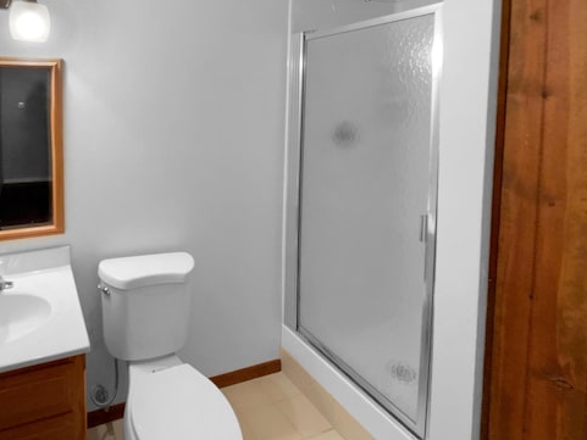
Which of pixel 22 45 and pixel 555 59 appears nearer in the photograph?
pixel 555 59

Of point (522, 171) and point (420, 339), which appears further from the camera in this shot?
point (420, 339)

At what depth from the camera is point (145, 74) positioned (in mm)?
2094

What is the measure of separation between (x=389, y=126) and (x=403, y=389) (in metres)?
1.05

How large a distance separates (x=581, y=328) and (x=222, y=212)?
1539mm

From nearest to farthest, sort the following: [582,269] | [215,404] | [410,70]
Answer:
[582,269]
[215,404]
[410,70]

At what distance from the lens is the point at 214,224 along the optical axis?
235 centimetres

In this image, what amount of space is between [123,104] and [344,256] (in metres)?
1.18

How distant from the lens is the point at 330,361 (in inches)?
93.5

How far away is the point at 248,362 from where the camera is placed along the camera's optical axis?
2.60m

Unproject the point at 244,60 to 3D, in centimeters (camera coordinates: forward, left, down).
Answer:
(233, 22, -71)

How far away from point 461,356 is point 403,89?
1030 mm

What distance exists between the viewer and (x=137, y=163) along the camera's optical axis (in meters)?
2.12

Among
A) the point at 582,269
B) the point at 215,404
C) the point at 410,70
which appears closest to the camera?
the point at 582,269

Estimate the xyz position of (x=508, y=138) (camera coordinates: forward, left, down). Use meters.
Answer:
(1.36, -0.54, -0.21)

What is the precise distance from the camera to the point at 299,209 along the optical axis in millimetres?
2562

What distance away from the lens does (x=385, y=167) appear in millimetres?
2177

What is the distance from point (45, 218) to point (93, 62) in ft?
2.07

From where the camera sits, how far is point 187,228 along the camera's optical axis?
2279 millimetres

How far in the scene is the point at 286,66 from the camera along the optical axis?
8.06 feet

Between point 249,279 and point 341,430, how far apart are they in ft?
2.67

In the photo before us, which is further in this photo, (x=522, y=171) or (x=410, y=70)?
(x=410, y=70)

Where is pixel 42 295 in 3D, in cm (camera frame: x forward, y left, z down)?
(170, 86, 26)
